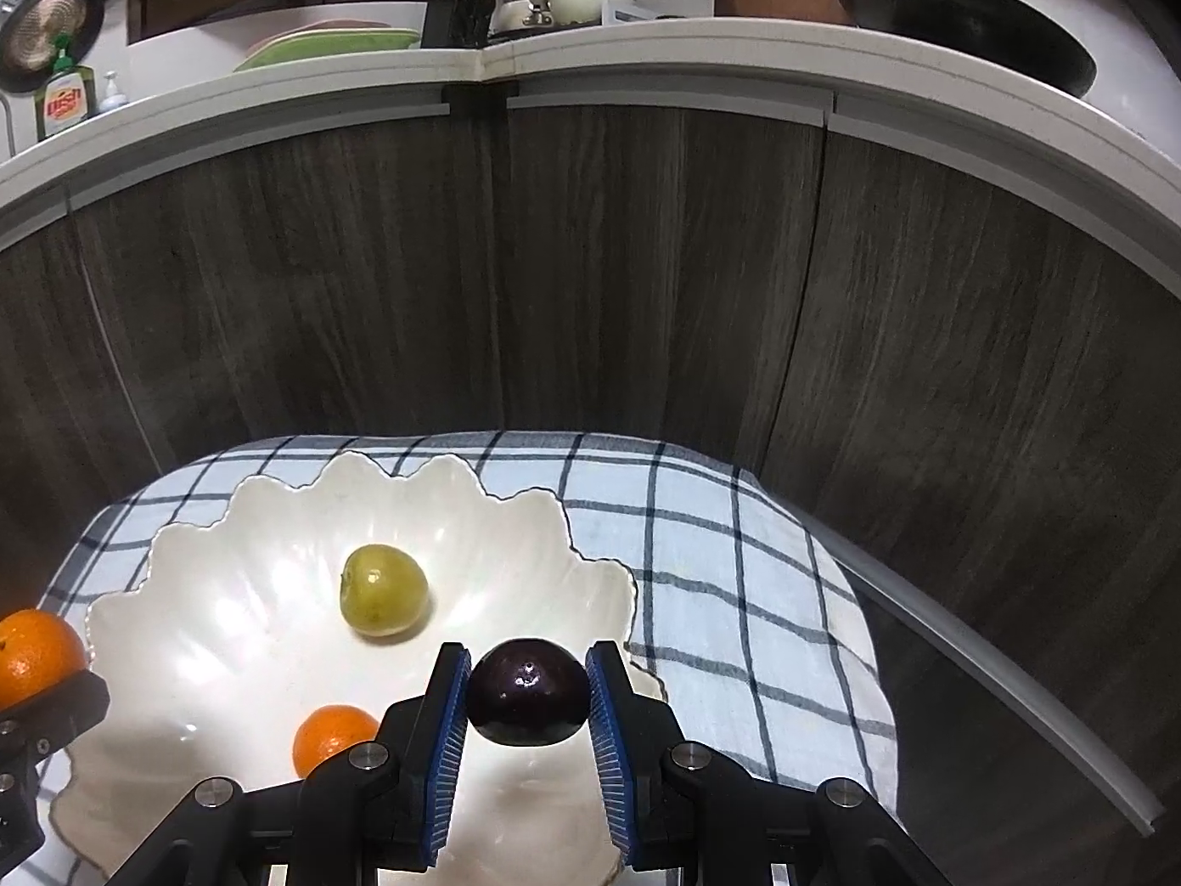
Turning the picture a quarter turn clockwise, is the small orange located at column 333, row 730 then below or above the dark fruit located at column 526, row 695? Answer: Above.
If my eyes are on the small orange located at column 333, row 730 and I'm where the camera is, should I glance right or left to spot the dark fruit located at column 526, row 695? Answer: Right.
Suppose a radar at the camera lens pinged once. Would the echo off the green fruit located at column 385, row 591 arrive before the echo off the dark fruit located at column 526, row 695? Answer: No.
